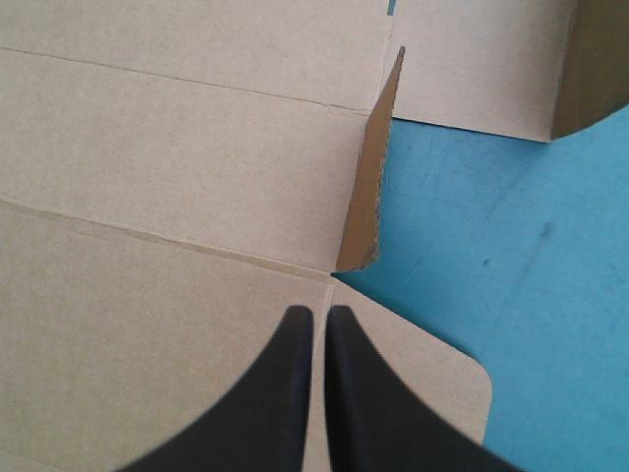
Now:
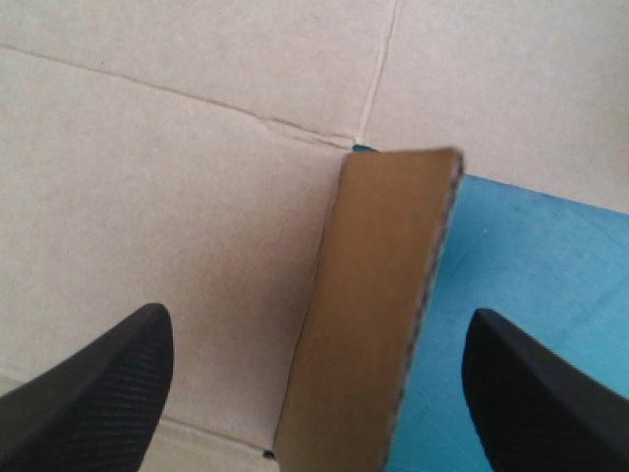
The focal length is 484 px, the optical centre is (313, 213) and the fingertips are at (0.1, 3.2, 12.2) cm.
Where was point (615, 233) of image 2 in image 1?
[510, 148]
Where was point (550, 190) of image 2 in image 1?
[474, 128]
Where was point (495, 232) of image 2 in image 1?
[449, 154]
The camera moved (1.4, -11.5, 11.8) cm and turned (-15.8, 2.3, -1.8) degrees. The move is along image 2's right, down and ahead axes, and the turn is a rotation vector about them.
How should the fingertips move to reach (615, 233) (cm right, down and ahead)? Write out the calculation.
Same point in image 1: (510, 148)
Lens distortion: small
Corrected for the turn = (510, 148) rotated by (15.8, -2.3, 1.8) degrees = (506, 12)
Parallax in y = 12 - 233 = -221 px
Pixels from centre = 12 - 213 = -201 px
Depth = (focal length * move down - pixels from centre * move ahead) / parallax = (484 * (-11.5) - (-201) * 11.8) / (-221) = (-5566 - (-2371.8)) / (-221) = -3194.2 / (-221) = 14.5 cm
Right of the camera = (x - centre x) * depth / focal length = (615 - 313) * 14.5 / 484 = 9.0 cm
Down from the camera = (y - centre y) * depth / focal length = (233 - 213) * 14.5 / 484 = 0.6 cm
From the fingertips = (right, down, depth) - fingertips = (9.0, 0.6, 14.5) - (0.1, 3.2, 12.2) = (8.9, -2.6, 2.3) cm
Would the fingertips close on that exact spot? no
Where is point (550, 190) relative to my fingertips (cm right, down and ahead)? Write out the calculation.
Same point in image 1: (474, 128)
Lens distortion: small
Corrected for the turn = (474, 128) rotated by (15.8, -2.3, 1.8) degrees = (471, -13)
Parallax in y = -13 - 190 = -203 px
Pixels from centre = -13 - 213 = -226 px
Depth = (focal length * move down - pixels from centre * move ahead) / parallax = (484 * (-11.5) - (-226) * 11.8) / (-203) = (-5566 - (-2666.8)) / (-203) = -2899.2 / (-203) = 14.3 cm
Right of the camera = (x - centre x) * depth / focal length = (550 - 313) * 14.3 / 484 = 7.0 cm
Down from the camera = (y - centre y) * depth / focal length = (190 - 213) * 14.3 / 484 = -0.7 cm
From the fingertips = (right, down, depth) - fingertips = (7.0, -0.7, 14.3) - (0.1, 3.2, 12.2) = (6.9, -3.9, 2.1) cm
Would the fingertips close on that exact spot? no
